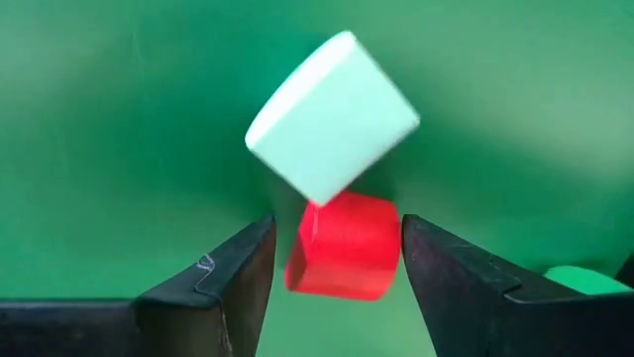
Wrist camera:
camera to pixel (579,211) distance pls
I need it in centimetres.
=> 13 centimetres
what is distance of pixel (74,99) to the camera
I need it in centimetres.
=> 9 centimetres
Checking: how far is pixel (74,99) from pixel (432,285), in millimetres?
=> 114 millimetres
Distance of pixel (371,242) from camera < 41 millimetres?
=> No
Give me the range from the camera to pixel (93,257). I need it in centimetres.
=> 12 centimetres
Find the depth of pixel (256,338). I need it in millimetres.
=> 81 millimetres
